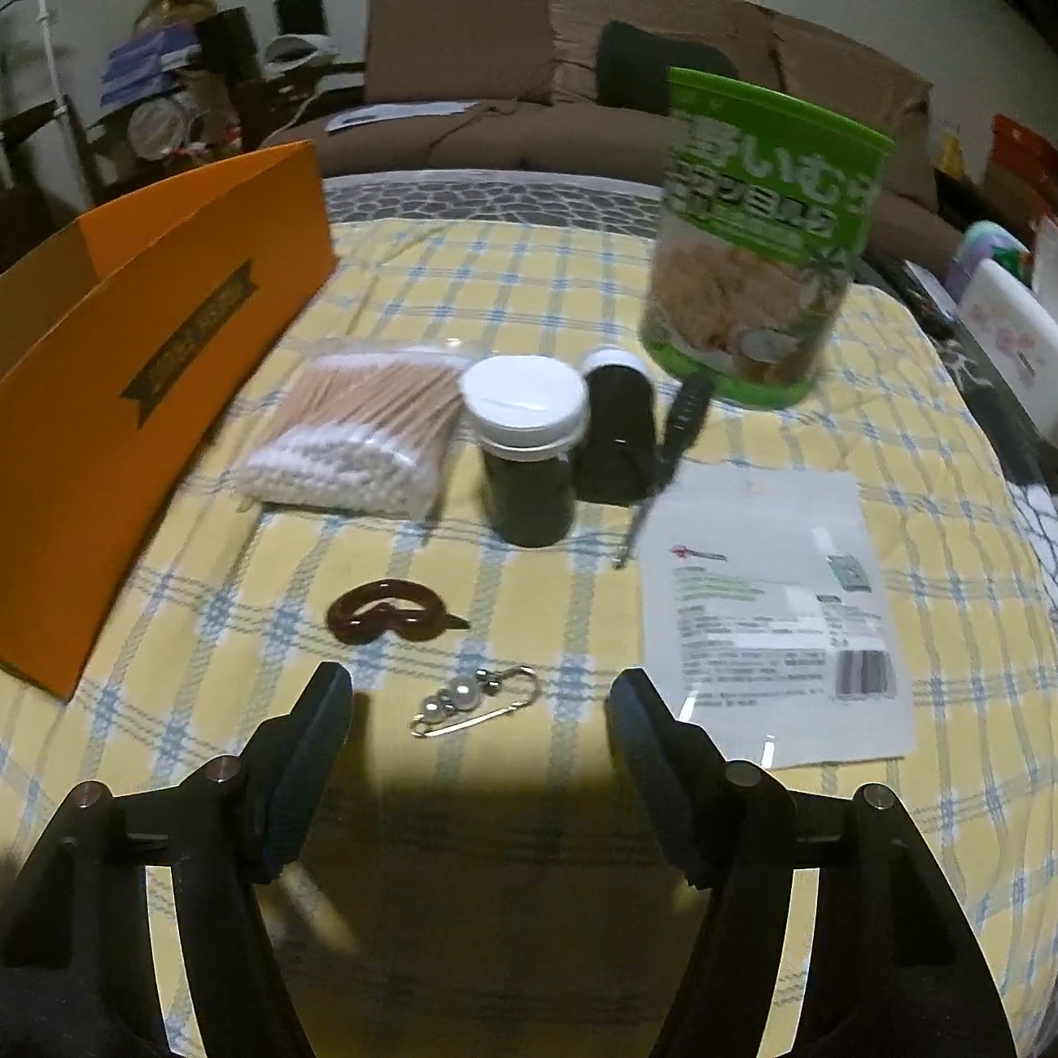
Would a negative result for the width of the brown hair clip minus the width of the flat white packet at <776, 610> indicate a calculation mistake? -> no
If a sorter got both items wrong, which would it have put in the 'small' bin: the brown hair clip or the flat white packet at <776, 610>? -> the flat white packet
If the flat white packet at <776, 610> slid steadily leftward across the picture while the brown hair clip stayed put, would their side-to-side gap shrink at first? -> yes
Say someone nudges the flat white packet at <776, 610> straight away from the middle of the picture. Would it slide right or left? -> right
